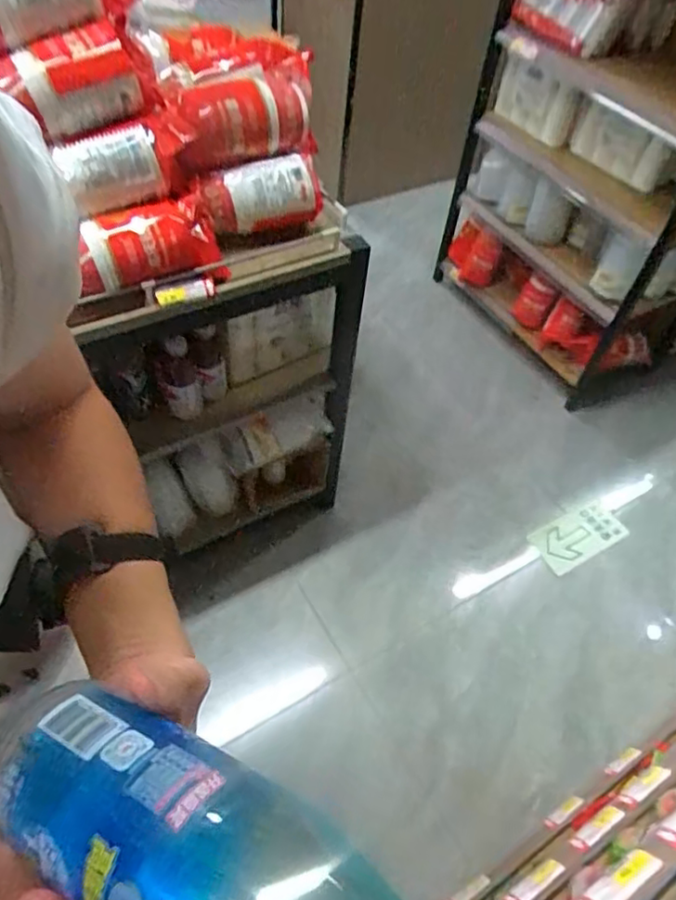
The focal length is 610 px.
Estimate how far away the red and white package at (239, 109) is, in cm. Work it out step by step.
Opposite edges: (171, 119), (311, 86)
Actual size: about 21.8 cm
Size in pixels = sqrt((311 - 171)^2 + (119 - 86)^2) = 144 px
Distance = focal length * actual size / size in pixels = 610 * 21.8 / 144 = 92.3 cm
